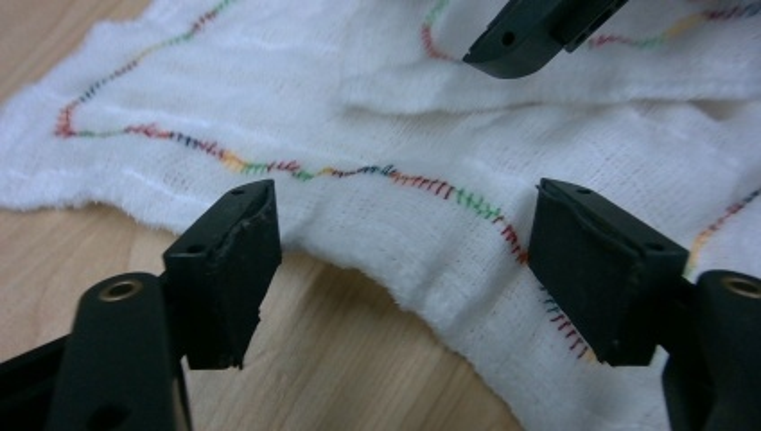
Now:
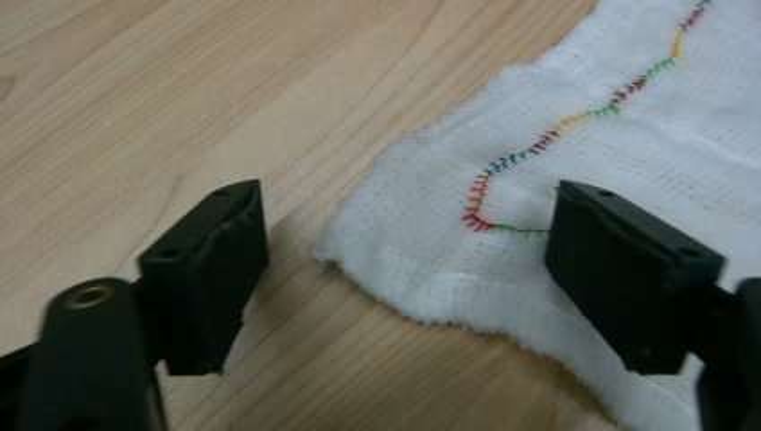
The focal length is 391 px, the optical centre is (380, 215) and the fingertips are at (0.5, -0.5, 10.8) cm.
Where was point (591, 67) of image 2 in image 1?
[177, 12]
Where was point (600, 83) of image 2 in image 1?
[182, 22]
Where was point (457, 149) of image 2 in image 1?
[55, 87]
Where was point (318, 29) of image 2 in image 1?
out of view
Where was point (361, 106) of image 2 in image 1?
out of view
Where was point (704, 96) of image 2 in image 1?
[259, 11]
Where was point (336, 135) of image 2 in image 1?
out of view
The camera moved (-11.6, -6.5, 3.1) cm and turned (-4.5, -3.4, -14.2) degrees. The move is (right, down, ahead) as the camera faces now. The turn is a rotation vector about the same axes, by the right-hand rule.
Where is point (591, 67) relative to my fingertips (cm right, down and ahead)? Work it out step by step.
In image 1: (177, 12)
Lens distortion: small
Without the rotation = (177, 12) rotated by (4.5, 3.4, 14.2) degrees = (257, -65)
Disparity in x = 257 − 591 = -334 px
Pixels from centre = 257 − 380 = -123 px
Depth = (focal length × move right − pixels from centre × move ahead) / disparity = (391 × (-11.6) − (-123) × 3.1) / (-334) = (-4535.6 − (-381.3)) / (-334) = -4154.3 / (-334) = 12.4 cm
Right of the camera = (x − centre x) × depth / focal length = (591 − 380) × 12.4 / 391 = 6.7 cm
Down from the camera = (y − centre y) × depth / focal length = (67 − 215) × 12.4 / 391 = -4.7 cm
Offset = (right, down, depth) − fingertips = (6.7, -4.7, 12.4) − (0.5, -0.5, 10.8) = (6.2, -4.2, 1.6) cm
Is that point where the fingertips would close? no
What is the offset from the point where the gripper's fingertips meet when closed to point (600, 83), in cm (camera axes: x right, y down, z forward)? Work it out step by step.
In image 1: (182, 22)
Lens distortion: small
Without the rotation = (182, 22) rotated by (4.5, 3.4, 14.2) degrees = (259, -54)
Disparity in x = 259 − 600 = -341 px
Pixels from centre = 259 − 380 = -121 px
Depth = (focal length × move right − pixels from centre × move ahead) / disparity = (391 × (-11.6) − (-121) × 3.1) / (-341) = (-4535.6 − (-375.1)) / (-341) = -4160.5 / (-341) = 12.2 cm
Right of the camera = (x − centre x) × depth / focal length = (600 − 380) × 12.2 / 391 = 6.9 cm
Down from the camera = (y − centre y) × depth / focal length = (83 − 215) × 12.2 / 391 = -4.1 cm
Offset = (right, down, depth) − fingertips = (6.9, -4.1, 12.2) − (0.5, -0.5, 10.8) = (6.4, -3.6, 1.4) cm
Is that point where the fingertips would close? no
